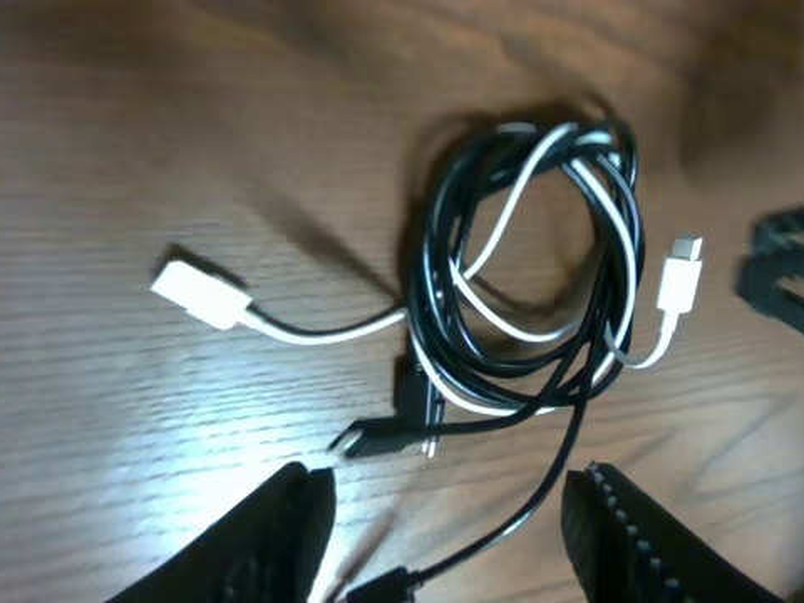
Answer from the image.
[request] Could you tell me how far to the left or right the small white plug at pixel (206, 295) is from the fingers? (in centimetres)
[reply] left 7.9
[request] Distance from the jaw tips to the small white plug at pixel (206, 295) along the approach axis? (in centimetres) Digits only.
[reply] 8.8
